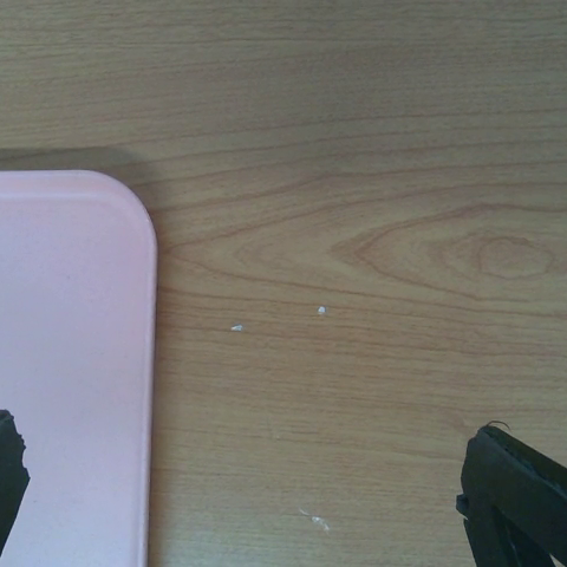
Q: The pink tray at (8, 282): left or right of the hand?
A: left
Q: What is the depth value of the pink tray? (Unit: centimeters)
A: 20.4 cm
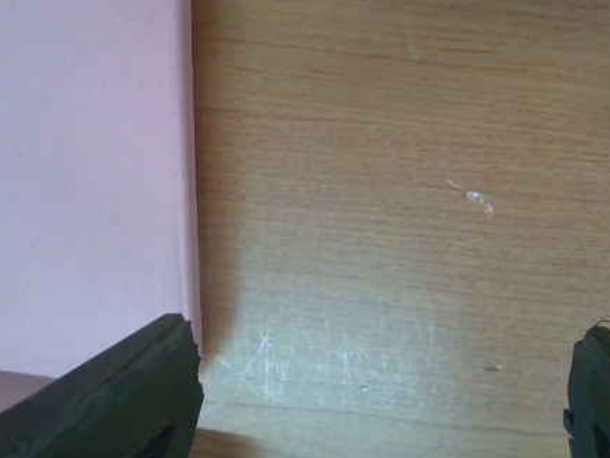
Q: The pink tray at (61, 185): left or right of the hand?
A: left
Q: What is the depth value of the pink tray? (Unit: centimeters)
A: 14.7 cm
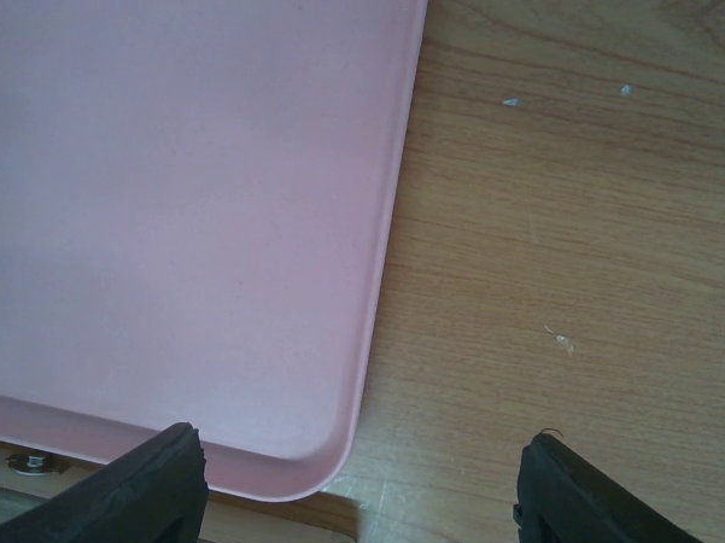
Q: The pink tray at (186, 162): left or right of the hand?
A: left
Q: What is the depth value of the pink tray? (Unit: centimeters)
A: 17.3 cm
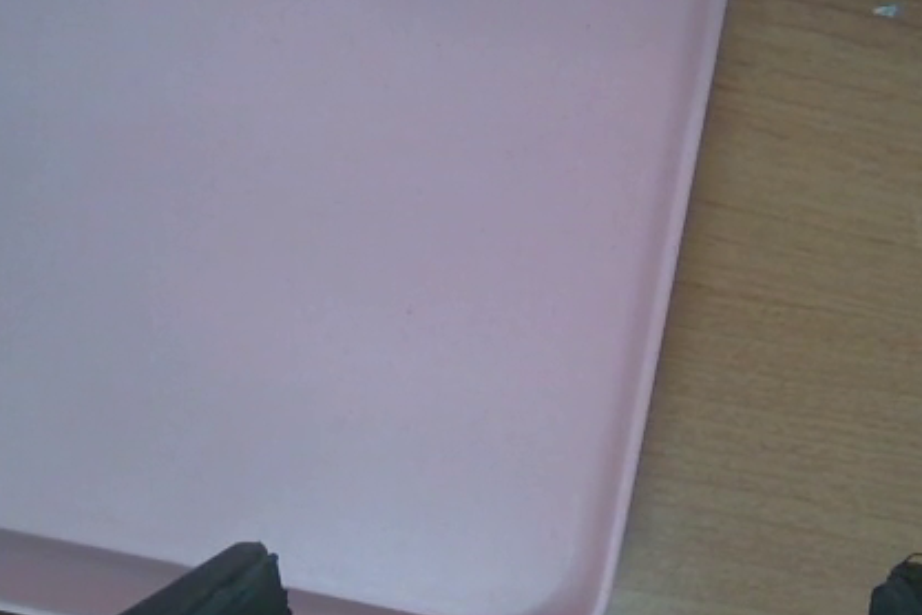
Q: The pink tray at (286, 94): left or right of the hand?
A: left
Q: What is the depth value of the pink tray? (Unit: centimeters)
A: 18.0 cm
